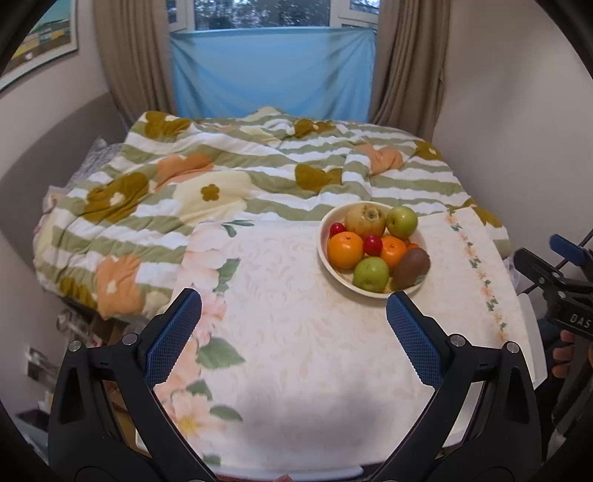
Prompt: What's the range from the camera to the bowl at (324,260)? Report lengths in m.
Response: 0.333 metres

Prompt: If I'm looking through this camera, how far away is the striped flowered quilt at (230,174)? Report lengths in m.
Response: 0.767 metres

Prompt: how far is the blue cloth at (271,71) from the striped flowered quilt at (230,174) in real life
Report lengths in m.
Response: 0.918 metres

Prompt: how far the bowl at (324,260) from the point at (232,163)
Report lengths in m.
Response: 0.689 metres

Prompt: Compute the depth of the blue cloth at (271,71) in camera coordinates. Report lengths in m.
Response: 1.201 metres

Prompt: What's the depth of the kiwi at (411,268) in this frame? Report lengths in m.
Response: 0.289 metres

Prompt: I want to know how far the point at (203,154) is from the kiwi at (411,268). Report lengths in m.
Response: 0.833 metres

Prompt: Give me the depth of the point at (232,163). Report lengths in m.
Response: 0.875 metres

